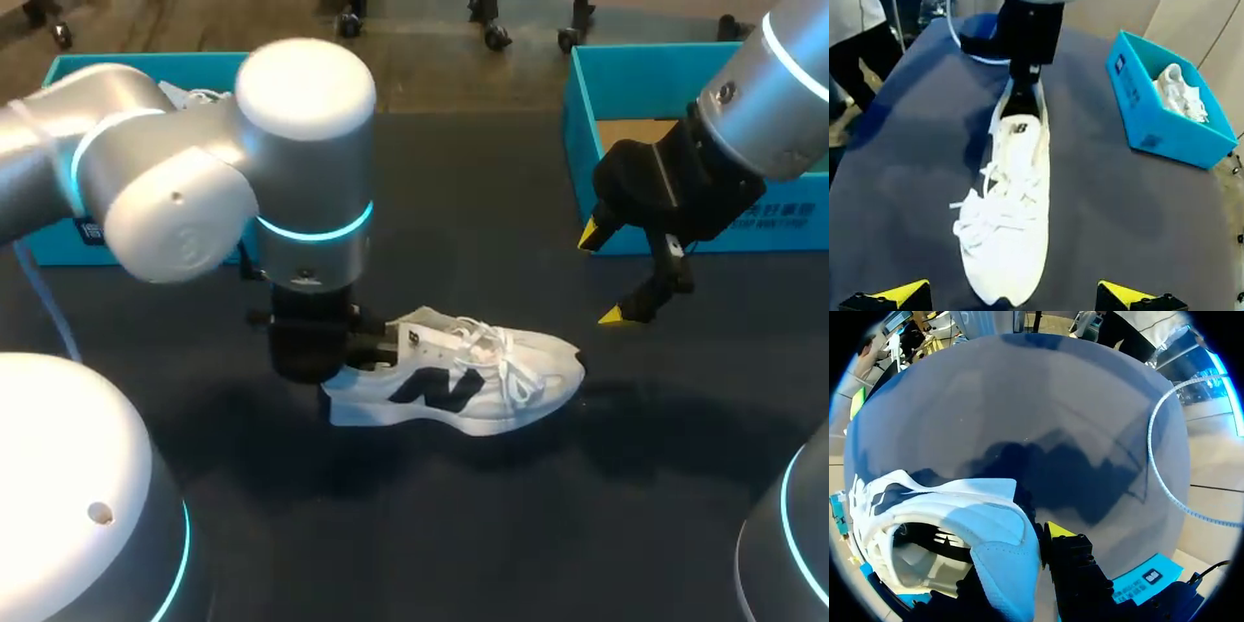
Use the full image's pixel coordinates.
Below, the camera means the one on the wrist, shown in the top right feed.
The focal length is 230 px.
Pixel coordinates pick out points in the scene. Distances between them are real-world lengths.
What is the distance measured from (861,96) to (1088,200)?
4.461 feet

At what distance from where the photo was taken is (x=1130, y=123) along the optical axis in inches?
20.95

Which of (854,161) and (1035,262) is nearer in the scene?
(1035,262)

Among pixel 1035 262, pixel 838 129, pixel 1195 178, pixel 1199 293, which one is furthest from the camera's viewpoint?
pixel 838 129

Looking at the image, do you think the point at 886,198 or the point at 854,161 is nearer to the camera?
the point at 886,198

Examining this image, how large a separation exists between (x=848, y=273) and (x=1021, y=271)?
12.59 inches

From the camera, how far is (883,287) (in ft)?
0.860

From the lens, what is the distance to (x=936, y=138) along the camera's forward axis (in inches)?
17.26

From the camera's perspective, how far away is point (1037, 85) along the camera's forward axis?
284 mm

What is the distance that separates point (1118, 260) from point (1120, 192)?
0.138 m

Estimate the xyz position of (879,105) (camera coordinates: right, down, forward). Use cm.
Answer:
(-37.6, -14.2, 47.0)

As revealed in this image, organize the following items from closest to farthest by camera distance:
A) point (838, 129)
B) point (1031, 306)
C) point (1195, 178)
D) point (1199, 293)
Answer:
point (1031, 306) → point (1199, 293) → point (1195, 178) → point (838, 129)

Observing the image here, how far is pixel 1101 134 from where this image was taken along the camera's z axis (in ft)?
1.716

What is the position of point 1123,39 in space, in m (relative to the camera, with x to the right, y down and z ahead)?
(0.257, -0.349, 0.589)

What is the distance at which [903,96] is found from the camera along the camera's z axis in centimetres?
49.8

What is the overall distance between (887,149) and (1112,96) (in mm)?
578

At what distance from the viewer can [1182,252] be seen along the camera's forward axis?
0.394 m

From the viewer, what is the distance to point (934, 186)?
0.380 meters

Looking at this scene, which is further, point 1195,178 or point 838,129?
point 838,129

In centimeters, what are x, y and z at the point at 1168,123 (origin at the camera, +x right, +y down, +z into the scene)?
(28.0, -8.0, 43.5)

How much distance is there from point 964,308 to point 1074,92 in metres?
0.543

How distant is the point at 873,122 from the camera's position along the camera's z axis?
44.0cm

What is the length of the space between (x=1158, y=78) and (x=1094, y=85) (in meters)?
0.252
